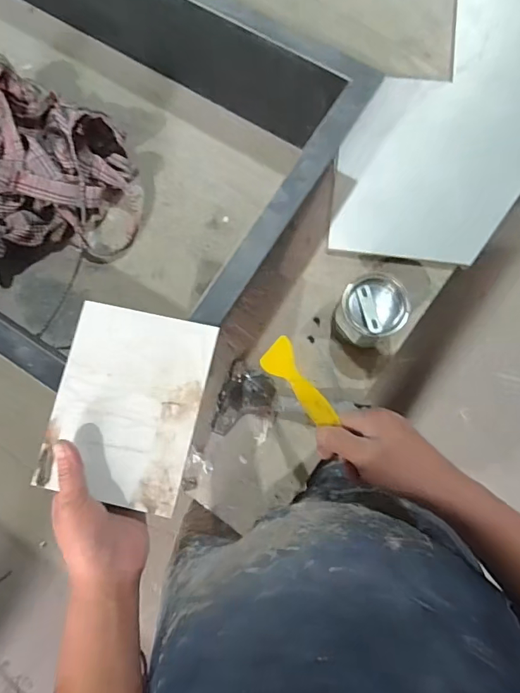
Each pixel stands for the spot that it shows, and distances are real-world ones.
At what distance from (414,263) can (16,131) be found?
588 mm

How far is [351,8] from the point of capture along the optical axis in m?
0.75

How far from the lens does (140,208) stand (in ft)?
2.16

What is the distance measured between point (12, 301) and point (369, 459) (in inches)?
20.74

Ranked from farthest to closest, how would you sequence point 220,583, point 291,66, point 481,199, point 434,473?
point 481,199, point 291,66, point 434,473, point 220,583

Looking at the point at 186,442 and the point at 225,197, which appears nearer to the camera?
the point at 186,442

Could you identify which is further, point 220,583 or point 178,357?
point 178,357

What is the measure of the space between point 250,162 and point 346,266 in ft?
0.71

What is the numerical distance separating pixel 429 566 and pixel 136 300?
47.6 cm

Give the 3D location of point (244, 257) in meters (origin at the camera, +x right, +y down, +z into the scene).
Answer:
(-0.018, -0.095, 0.485)

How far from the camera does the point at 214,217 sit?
2.218 feet

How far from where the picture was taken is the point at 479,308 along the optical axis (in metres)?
1.55

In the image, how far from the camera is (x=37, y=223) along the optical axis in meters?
0.62

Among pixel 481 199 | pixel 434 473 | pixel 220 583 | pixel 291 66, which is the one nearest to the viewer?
pixel 220 583

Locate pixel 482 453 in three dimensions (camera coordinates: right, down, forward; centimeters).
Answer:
(66.3, 32.2, 143.6)

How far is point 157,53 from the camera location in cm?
71.0

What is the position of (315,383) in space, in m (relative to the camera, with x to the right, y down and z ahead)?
(0.074, 0.050, 0.629)

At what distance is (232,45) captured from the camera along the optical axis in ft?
2.05

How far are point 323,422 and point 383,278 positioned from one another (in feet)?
0.66

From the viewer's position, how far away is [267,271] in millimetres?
665

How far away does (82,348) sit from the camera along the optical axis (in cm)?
45.0

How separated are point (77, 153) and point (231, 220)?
23.0 centimetres
